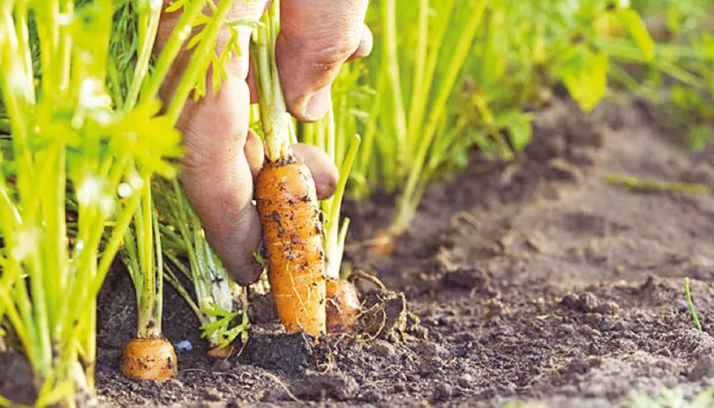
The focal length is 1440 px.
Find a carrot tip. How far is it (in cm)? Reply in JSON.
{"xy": [149, 360], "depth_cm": 68.0}
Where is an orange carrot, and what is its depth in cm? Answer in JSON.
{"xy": [294, 244], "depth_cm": 70.9}
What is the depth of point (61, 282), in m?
0.576
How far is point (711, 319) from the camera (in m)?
0.730
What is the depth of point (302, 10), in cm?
67.0
